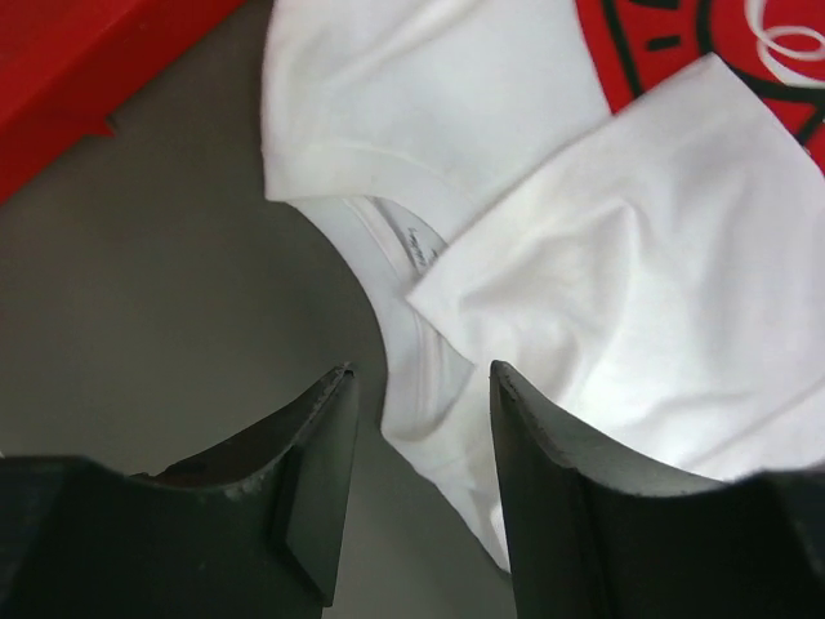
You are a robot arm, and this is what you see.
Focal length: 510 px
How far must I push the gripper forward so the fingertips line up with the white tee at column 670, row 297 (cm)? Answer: Roughly 8.4 cm
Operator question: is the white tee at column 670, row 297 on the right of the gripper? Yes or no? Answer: Yes
